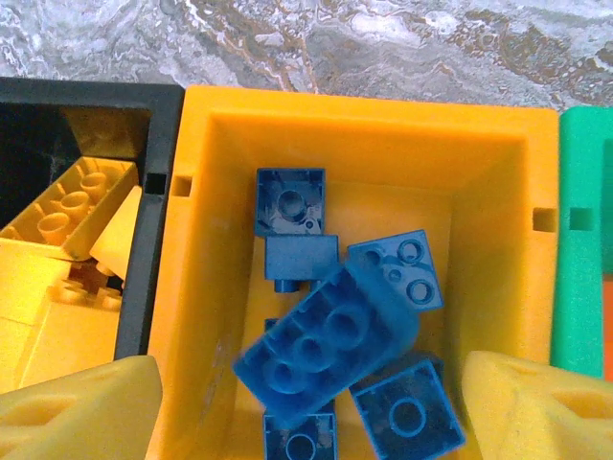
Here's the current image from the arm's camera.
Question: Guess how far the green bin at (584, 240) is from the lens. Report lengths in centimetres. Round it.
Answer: 11

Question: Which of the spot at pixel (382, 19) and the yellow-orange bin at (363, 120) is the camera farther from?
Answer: spot at pixel (382, 19)

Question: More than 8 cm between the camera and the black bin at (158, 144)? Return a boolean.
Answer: true

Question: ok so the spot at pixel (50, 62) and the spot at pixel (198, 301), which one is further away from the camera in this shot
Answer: spot at pixel (50, 62)

